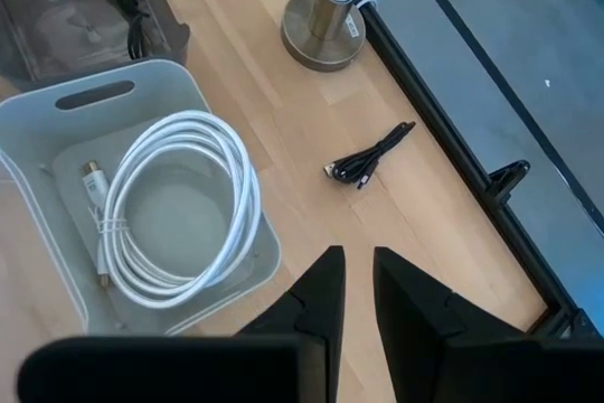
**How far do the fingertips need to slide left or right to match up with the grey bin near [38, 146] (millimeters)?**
left by 237 millimeters

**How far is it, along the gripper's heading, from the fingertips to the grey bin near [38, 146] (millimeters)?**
183 millimeters

